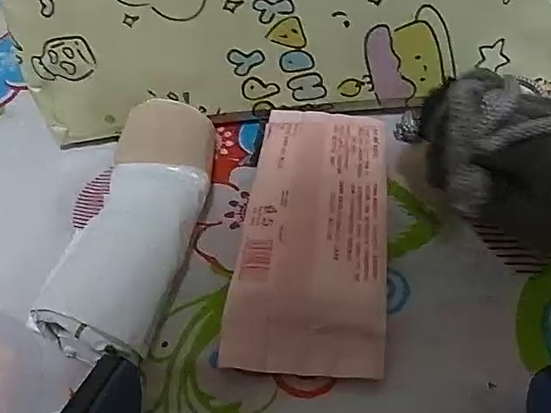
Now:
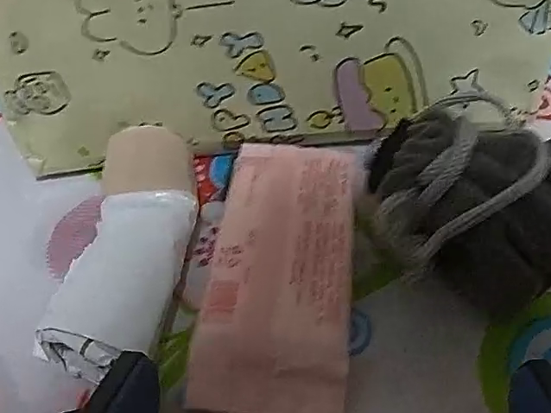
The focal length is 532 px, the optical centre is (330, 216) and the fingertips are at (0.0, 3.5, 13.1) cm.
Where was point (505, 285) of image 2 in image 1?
[543, 245]
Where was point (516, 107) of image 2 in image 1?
[542, 77]
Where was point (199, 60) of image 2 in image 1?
[231, 25]
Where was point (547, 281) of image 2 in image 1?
out of view
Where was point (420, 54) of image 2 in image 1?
[448, 22]
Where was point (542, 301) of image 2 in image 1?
out of view
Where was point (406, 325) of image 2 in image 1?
[444, 284]
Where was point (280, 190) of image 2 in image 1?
[312, 152]
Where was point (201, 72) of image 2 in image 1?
[232, 38]
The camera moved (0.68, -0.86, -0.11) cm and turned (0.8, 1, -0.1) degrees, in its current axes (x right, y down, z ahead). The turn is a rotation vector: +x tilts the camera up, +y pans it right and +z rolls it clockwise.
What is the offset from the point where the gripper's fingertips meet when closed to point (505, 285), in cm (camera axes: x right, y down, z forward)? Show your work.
In image 1: (543, 245)
Lens distortion: significant, but it mostly cancels in the depth
Without the rotation = (543, 245) rotated by (-0.8, -1, 0.1) degrees = (532, 253)
Disparity in y = 253 - 285 = -32 px
Pixels from centre = 253 - 216 = 37 px
Depth = (focal length * move down - pixels from centre * move ahead) / disparity = (532 * (-0.86) - 37 * (-0.11)) / (-32) = (-457.52 - (-4.07)) / (-32) = -453.45 / (-32) = 14.2 cm
Right of the camera: about 4.9 cm
Down from the camera: about 1.9 cm
From the fingertips = (right, down, depth) - fingertips = (4.9, 1.9, 14.2) - (0.0, 3.5, 13.1) = (4.9, -1.6, 1.1) cm
Would the fingertips close on that exact spot? maybe
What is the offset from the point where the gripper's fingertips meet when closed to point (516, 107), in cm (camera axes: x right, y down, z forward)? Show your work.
In image 1: (542, 77)
Lens distortion: too large to triangulate
Estimated depth: about 18.8 cm
Right of the camera: about 7.0 cm
Down from the camera: about -4.1 cm
From the fingertips = (right, down, depth) - fingertips = (7.0, -4.1, 18.8) - (0.0, 3.5, 13.1) = (7.0, -7.6, 5.7) cm
Would the fingertips close on that exact spot? no
